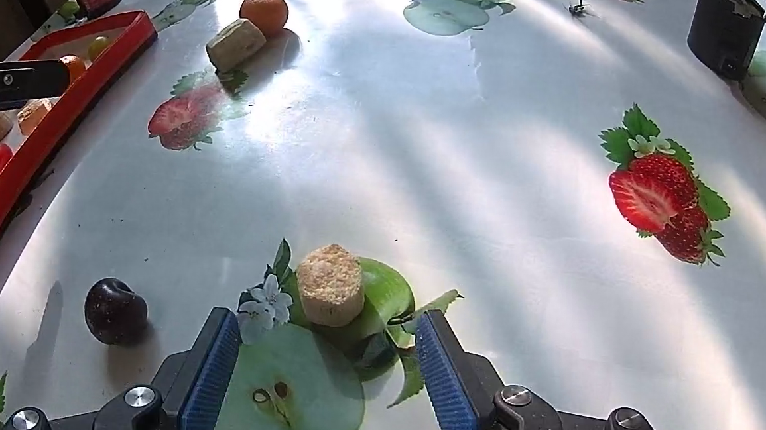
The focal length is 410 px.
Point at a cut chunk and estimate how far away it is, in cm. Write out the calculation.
Location: (331, 285)
Opposite edges: (323, 246), (340, 327)
Span in the image = sqrt((340 - 323)^2 + (327 - 246)^2) = 83 px
Real span: about 2.9 cm
Depth = focal length * real span / span in the image = 410 * 2.9 / 83 = 14.3 cm
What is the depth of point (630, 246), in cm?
13.2
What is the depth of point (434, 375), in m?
0.099
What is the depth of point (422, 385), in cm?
12.5
